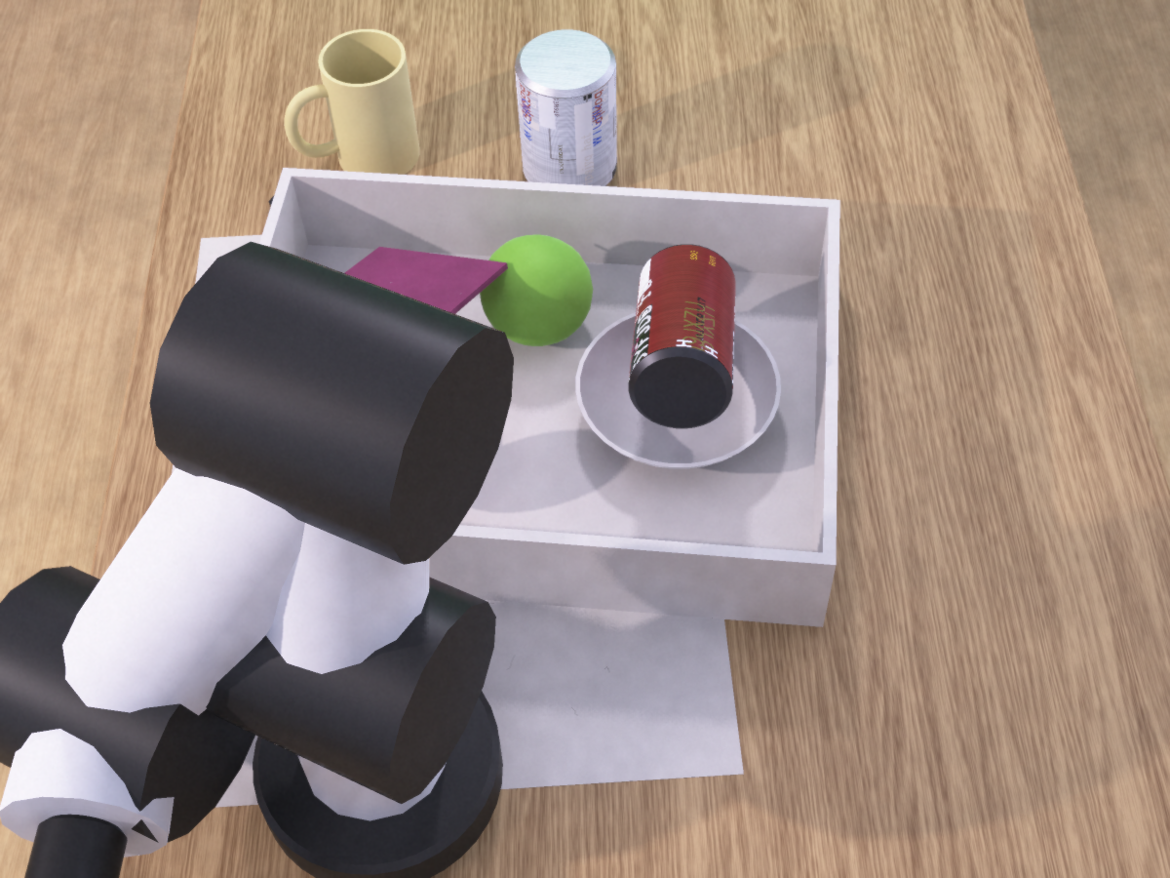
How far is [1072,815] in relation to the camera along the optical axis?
88.5cm

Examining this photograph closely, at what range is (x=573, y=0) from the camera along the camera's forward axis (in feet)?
4.35

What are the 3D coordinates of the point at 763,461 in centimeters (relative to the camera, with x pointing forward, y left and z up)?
(103.2, -12.1, -1.5)

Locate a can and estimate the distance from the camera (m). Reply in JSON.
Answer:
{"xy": [683, 338], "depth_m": 0.949}

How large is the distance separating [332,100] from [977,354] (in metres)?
0.51

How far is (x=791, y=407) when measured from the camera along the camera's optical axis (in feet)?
3.47

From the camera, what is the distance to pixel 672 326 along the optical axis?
3.150ft

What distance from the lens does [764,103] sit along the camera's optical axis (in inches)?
48.96

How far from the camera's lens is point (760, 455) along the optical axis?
1035mm

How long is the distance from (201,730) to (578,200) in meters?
0.48

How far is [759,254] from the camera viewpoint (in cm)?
111.6

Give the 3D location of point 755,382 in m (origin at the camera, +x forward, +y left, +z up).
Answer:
(1.051, -0.117, 0.039)

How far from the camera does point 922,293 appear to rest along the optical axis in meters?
1.12

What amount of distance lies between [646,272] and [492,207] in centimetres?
14.4

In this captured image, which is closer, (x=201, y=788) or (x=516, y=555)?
(x=201, y=788)

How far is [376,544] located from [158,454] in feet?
1.51

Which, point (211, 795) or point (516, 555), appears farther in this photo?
point (516, 555)

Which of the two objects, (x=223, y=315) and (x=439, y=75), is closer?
(x=223, y=315)
